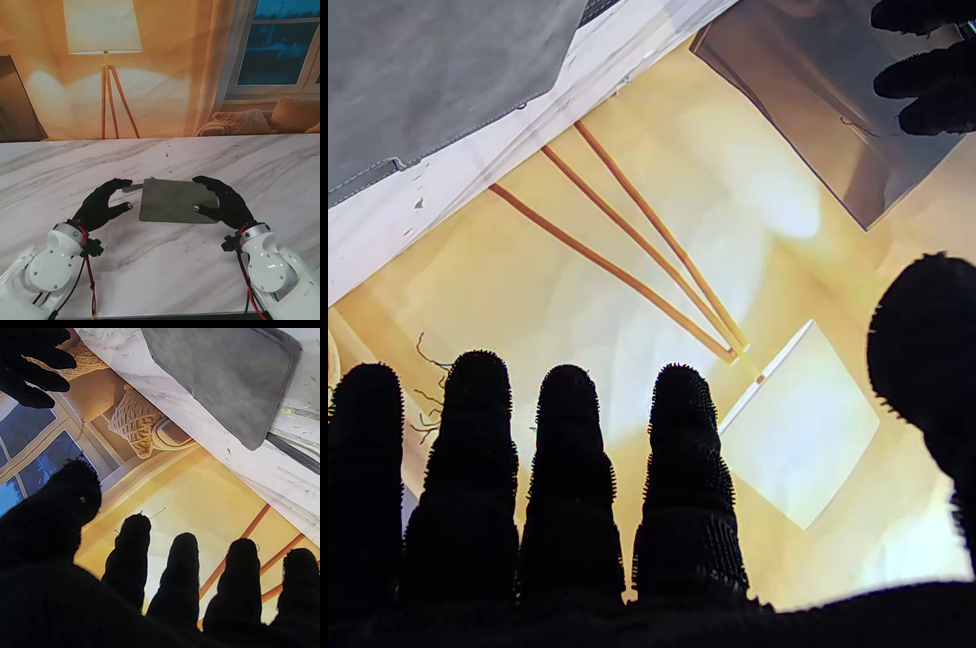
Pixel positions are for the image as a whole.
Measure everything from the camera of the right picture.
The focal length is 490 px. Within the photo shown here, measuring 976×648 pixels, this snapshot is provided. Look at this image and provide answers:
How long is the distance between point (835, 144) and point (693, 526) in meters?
0.830

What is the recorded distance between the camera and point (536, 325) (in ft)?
1.787

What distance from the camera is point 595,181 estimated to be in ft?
2.064

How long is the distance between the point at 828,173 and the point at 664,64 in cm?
29.2

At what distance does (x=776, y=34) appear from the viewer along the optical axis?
839 mm

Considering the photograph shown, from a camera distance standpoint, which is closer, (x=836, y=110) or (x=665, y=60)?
(x=665, y=60)

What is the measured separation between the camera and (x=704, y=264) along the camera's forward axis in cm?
65.0

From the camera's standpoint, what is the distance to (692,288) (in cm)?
63.3

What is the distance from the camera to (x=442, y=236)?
20.93 inches

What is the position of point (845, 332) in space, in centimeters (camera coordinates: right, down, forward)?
(25.2, 1.1, 72.3)

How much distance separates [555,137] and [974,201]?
70.7cm

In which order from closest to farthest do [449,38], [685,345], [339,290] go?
[449,38] → [339,290] → [685,345]

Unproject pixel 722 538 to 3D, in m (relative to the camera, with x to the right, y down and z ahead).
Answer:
(0.013, 0.041, 0.098)

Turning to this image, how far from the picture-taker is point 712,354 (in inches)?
24.65

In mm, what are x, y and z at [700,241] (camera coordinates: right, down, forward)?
(59, -106, 658)

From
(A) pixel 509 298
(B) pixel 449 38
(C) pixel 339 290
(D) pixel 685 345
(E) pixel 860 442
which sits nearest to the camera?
(B) pixel 449 38

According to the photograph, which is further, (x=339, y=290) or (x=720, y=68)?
(x=720, y=68)

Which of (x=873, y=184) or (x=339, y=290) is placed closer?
(x=339, y=290)

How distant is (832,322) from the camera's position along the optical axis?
717mm

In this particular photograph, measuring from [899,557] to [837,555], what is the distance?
0.313 feet

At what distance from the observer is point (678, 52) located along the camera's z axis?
74.4 cm

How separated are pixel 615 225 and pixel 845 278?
0.342 m

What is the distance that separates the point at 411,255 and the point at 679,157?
1.243 ft
